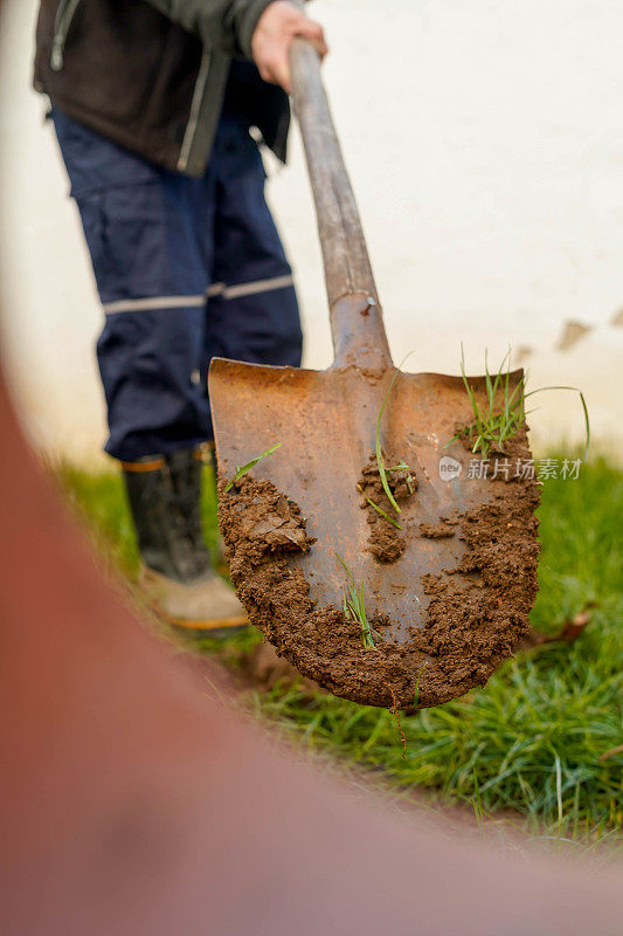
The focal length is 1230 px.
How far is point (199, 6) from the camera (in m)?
1.37
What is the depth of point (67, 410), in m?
2.14
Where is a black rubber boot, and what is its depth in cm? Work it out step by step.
Pixel: (177, 544)
Endpoints: (149, 458), (202, 628)
Apparent size = √((202 - 149)² + (628 - 458)²) = 178 px
Real size ≈ 24.7 cm
Distance from the camera = focal length × real size / apparent size = 1230 × 24.7 / 178 = 170.7 cm
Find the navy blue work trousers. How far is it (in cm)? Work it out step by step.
Pixel: (179, 279)
Endpoints: (186, 447), (221, 117)
Apparent size = √((221 - 186)² + (447 - 117)²) = 332 px
Real size ≈ 43.0 cm
Distance from the camera = focal length × real size / apparent size = 1230 × 43.0 / 332 = 159.3 cm
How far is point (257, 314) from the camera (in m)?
1.73
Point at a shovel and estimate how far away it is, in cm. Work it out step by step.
Pixel: (326, 480)
Endpoints: (293, 45), (429, 704)
Apparent size = √((429 - 293)² + (704 - 45)²) = 673 px
Real size ≈ 60.8 cm
Distance from the camera = focal length × real size / apparent size = 1230 × 60.8 / 673 = 111.1 cm
